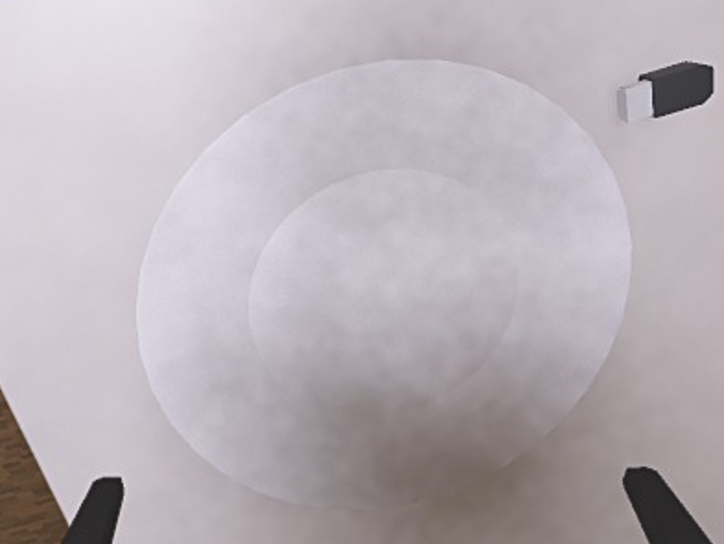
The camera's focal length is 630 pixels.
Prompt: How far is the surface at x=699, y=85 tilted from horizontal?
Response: about 5 deg

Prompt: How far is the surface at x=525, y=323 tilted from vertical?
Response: about 72 deg

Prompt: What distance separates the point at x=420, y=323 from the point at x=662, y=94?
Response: about 0.154 metres

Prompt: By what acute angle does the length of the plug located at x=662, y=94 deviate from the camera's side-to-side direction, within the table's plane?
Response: about 13 deg

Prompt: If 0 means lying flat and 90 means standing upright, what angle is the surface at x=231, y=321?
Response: about 18 deg

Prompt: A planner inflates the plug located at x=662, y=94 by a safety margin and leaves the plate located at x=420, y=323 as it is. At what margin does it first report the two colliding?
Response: about 0.022 metres

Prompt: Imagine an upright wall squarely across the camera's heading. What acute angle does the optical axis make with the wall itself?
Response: about 29 deg

